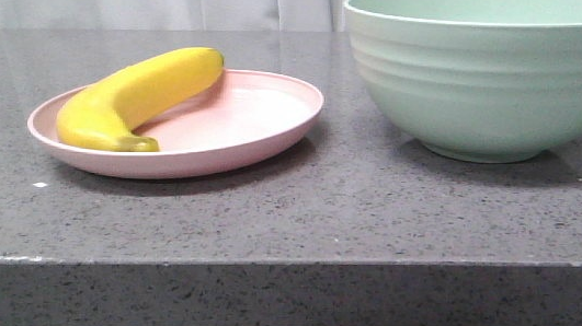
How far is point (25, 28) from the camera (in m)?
0.842
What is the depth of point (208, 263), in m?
0.252
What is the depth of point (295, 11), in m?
0.823
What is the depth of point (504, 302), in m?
0.259
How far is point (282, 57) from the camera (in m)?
0.855
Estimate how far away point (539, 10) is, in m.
0.430
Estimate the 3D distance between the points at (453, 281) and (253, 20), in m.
0.676
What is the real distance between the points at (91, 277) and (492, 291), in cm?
19.0
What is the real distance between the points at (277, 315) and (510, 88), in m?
0.167
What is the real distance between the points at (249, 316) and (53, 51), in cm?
76.9
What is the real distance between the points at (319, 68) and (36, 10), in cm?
44.3
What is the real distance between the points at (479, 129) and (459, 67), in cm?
4.1
